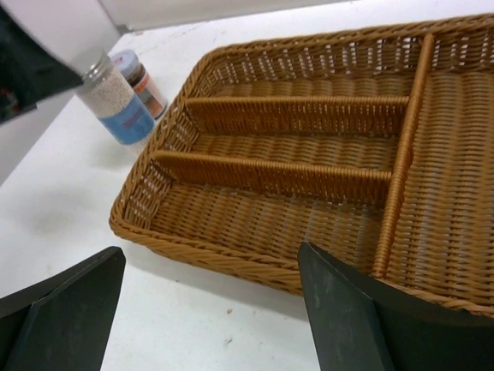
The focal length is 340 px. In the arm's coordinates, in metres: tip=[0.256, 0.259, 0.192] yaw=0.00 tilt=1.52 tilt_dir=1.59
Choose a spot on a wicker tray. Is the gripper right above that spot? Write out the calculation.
Wicker tray: pixel (346, 141)
Spot straight below the gripper: (297, 348)
Gap right in the picture ≈ 0.085 m
Gap up in the picture ≈ 0.197 m
Picture right, in the arm's axes = (cos(yaw), sin(yaw)) = (cos(0.00), sin(0.00)) = (1.000, 0.000)
Picture up, in the arm's axes = (-sin(yaw), cos(yaw)) = (0.000, 1.000)
Move = gap right × picture right + gap up × picture up = 0.085 × (1.000, 0.000) + 0.197 × (0.000, 1.000) = (0.085, 0.197) m
Target = tip + move = (0.256, 0.259) + (0.085, 0.197) = (0.341, 0.456) m
Length of the move = √(0.085² + 0.197²) = 0.215 m
Lined up (within 0.02 m)? 0.215 ≥ 0.02, so no
